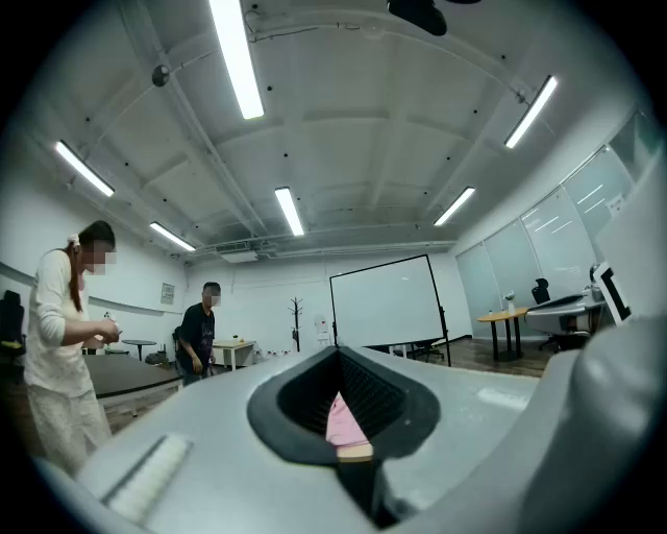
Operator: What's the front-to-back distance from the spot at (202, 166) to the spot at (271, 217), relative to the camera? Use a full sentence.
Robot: Along the depth axis, the spot at (271, 217) lies beyond the spot at (202, 166) by 1.89 meters.
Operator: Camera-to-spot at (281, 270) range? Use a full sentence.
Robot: The distance between the lens and the spot at (281, 270) is 4.03 meters.
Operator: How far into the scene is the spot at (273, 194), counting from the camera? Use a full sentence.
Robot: Measured from the camera, the spot at (273, 194) is 2.89 meters away.
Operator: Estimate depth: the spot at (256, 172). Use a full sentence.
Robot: The picture puts the spot at (256, 172) at a depth of 2.32 meters.
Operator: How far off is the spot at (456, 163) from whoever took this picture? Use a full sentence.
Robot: Looking through the camera, the spot at (456, 163) is about 2.21 meters away.
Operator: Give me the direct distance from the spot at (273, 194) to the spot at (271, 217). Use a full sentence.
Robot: A straight line from the spot at (273, 194) to the spot at (271, 217) would be 0.74 meters long.
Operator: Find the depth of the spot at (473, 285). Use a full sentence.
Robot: The camera depth at the spot at (473, 285) is 3.33 meters.
